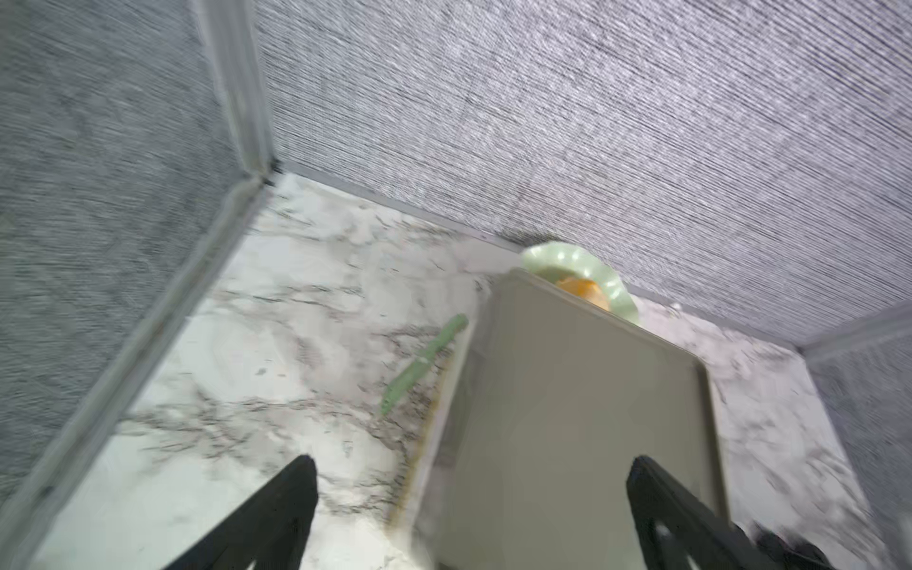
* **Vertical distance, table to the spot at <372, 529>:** 0.0 cm.
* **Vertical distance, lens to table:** 40.5 cm.
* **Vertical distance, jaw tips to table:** 30.3 cm.
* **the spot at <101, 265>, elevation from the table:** 4.9 cm.
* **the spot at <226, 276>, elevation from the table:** 0.0 cm.
